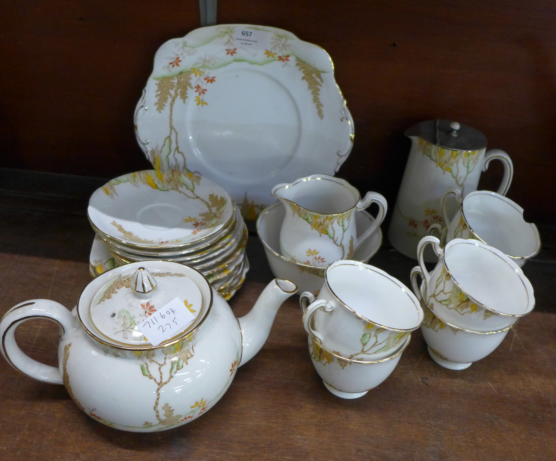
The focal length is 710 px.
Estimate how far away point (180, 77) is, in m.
0.729
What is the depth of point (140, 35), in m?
0.733
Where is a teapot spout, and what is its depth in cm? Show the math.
Location: (263, 316)
Edges: (239, 365), (283, 279)
Span in the image = √((283 − 239)² + (365 − 279)²) = 97 px
True span ≈ 8.3 cm
Depth = focal length × true span ÷ span in the image = 710 × 8.3 ÷ 97 = 60.8 cm
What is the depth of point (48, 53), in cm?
75.9
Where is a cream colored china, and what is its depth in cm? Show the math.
Location: (243, 110)
Edges: (141, 97), (353, 125)
Span in the image = √((353 − 141)² + (125 − 97)²) = 214 px
True span ≈ 22.1 cm
Depth = focal length × true span ÷ span in the image = 710 × 22.1 ÷ 214 = 73.3 cm
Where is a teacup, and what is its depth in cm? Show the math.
Location: (361, 311)
Edges: (299, 303), (422, 320)
Span in the image = √((422 − 299)² + (320 − 303)²) = 124 px
True span ≈ 10.5 cm
Depth = focal length × true span ÷ span in the image = 710 × 10.5 ÷ 124 = 60.1 cm
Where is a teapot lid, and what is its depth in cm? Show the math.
Location: (142, 302)
Edges: (78, 316), (209, 286)
Span in the image = √((209 − 78)² + (316 − 286)²) = 134 px
True span ≈ 10.6 cm
Depth = focal length × true span ÷ span in the image = 710 × 10.6 ÷ 134 = 56.2 cm
